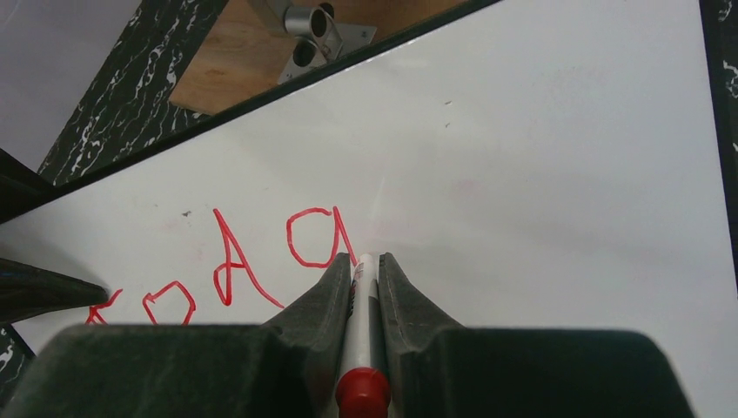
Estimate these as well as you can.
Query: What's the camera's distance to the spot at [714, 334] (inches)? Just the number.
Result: 7.8
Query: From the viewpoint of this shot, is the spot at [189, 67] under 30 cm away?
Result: No.
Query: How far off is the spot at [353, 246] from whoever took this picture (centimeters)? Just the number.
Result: 20.0
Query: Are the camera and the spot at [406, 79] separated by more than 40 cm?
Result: No.
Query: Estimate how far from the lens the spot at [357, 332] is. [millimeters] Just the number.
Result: 86
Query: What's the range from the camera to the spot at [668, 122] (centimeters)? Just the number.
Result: 16.7
